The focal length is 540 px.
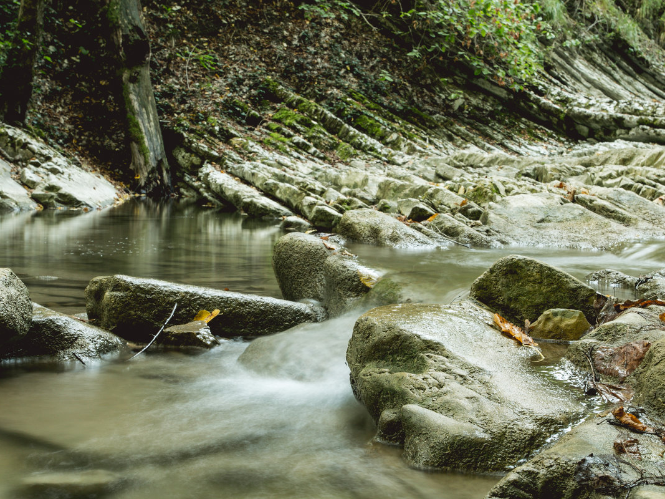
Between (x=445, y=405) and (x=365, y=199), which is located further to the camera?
(x=365, y=199)

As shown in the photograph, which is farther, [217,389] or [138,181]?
[138,181]

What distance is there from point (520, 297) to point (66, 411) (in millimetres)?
3190

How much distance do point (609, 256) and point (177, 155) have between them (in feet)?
44.9

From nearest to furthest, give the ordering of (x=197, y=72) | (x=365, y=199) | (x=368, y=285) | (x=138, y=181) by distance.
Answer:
(x=368, y=285) < (x=365, y=199) < (x=138, y=181) < (x=197, y=72)

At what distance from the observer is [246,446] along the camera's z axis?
9.57 ft

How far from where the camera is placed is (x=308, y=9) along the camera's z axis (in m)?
21.4

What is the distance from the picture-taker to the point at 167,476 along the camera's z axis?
100 inches

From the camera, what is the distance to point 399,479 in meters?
2.55

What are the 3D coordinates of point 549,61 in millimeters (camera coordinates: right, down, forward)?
(9340, -8096, 23566)

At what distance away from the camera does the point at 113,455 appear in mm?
2714

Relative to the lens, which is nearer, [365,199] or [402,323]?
[402,323]

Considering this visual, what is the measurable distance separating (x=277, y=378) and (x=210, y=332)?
1.05 m

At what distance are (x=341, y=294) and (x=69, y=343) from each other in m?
2.40

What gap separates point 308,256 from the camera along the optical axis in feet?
18.5

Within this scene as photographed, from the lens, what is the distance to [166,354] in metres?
4.35

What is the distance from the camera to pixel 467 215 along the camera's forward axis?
9502 millimetres

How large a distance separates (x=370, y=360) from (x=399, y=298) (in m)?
1.61

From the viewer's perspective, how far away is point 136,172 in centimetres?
1632

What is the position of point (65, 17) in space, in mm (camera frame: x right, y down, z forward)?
(-8686, -7538, 17544)

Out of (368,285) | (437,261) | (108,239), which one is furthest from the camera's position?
(108,239)

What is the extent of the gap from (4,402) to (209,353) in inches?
60.4

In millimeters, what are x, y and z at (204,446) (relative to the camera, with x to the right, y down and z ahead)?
(-683, 1051, 2893)
